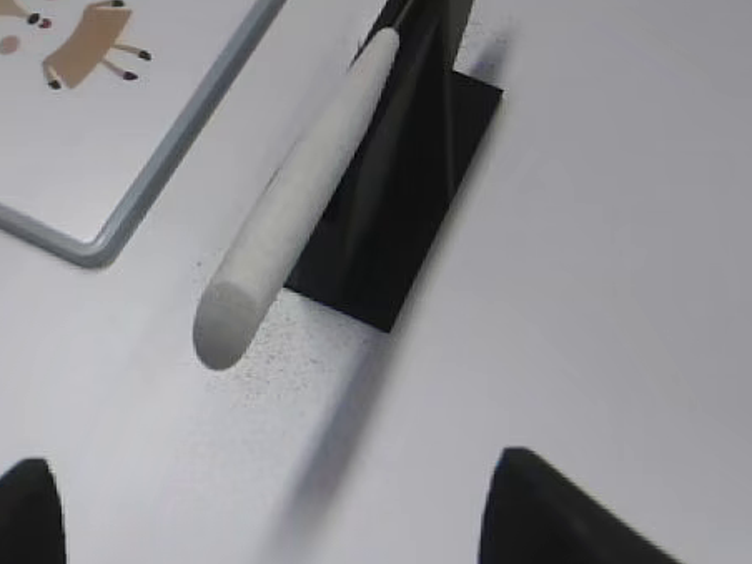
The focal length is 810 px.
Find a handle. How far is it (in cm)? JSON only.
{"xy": [262, 257], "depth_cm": 22.9}
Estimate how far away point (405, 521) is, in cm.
34.6
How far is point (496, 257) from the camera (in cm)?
39.3
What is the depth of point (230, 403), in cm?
36.3
